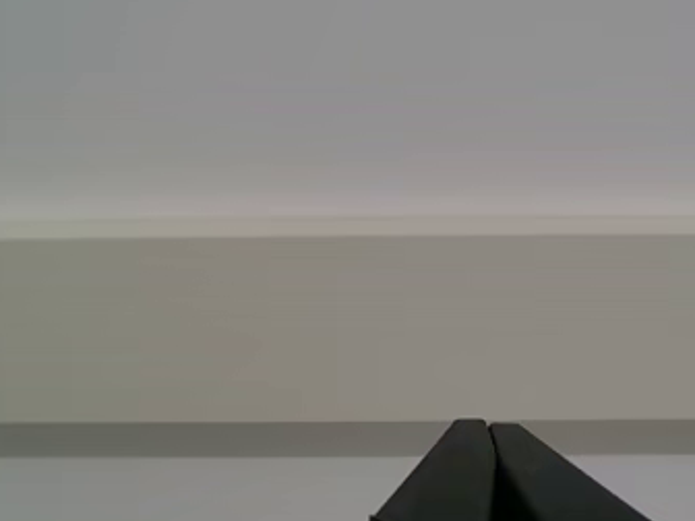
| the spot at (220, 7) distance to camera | 0.42 metres |
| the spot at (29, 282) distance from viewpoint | 0.45 metres |
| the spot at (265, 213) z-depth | 0.45 metres |
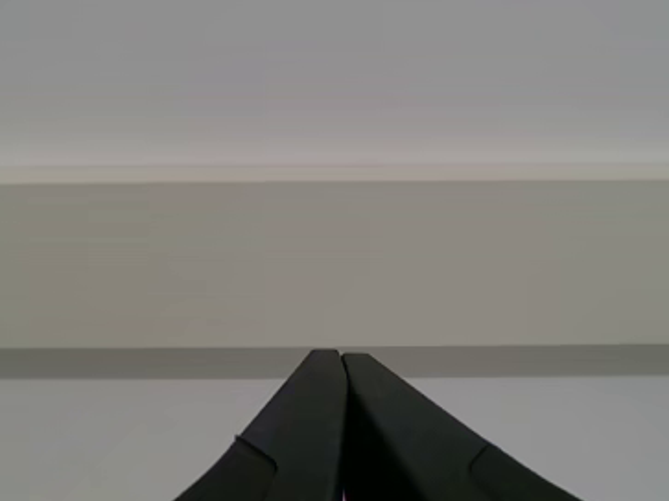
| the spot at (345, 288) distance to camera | 0.45 metres |
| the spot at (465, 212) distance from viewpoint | 0.44 metres |
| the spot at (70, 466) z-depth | 0.48 metres |
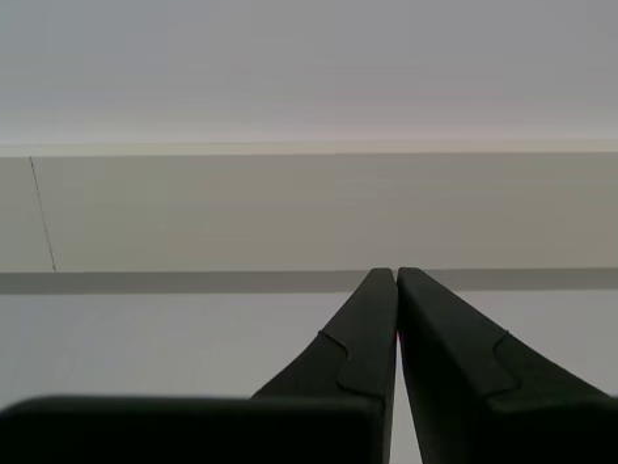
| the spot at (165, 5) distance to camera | 0.40 metres |
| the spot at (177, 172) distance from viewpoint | 0.44 metres |
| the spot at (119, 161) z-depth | 0.44 metres |
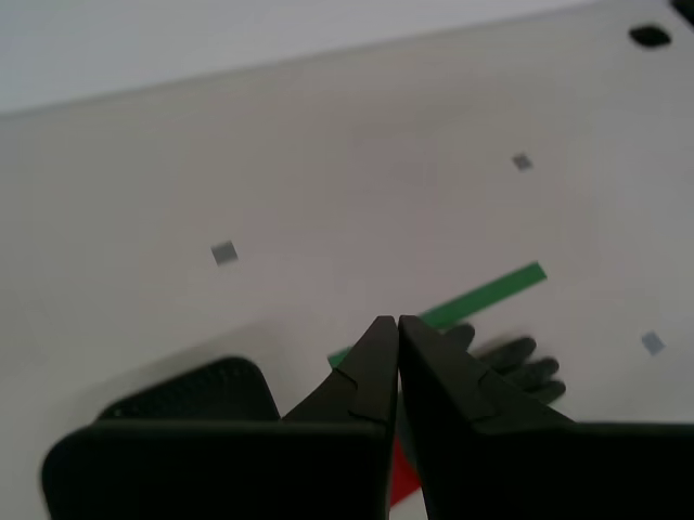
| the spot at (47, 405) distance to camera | 0.38 metres |
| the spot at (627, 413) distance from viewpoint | 0.45 metres |
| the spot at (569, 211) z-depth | 0.55 metres |
